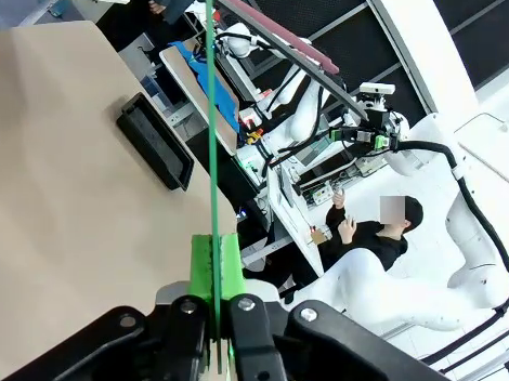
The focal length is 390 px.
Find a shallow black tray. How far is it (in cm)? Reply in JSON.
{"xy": [151, 138], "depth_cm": 74.8}
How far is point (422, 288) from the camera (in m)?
0.760
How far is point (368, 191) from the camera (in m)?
4.519
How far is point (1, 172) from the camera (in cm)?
37.1
